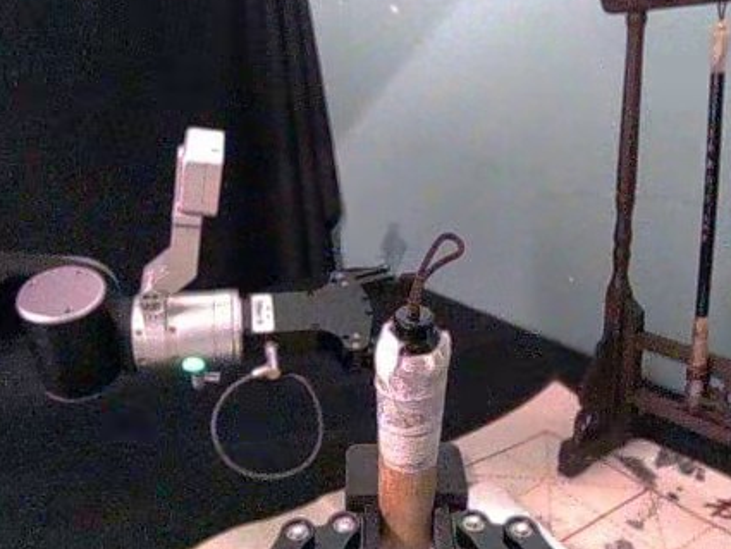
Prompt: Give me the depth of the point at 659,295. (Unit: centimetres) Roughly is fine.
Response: The z-distance from the camera to the point at 659,295 is 62 cm.

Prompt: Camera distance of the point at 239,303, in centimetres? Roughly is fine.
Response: In this image, the depth of the point at 239,303 is roughly 50 cm.

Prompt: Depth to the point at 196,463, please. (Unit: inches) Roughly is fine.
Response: Measured from the camera, the point at 196,463 is 23 in away.

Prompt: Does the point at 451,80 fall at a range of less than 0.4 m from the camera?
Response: No

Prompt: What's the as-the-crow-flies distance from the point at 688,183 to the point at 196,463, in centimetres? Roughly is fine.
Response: The segment joining the point at 688,183 and the point at 196,463 has a length of 48 cm.

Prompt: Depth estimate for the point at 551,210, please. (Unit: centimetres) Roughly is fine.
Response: The point at 551,210 lies at roughly 72 cm from the camera.

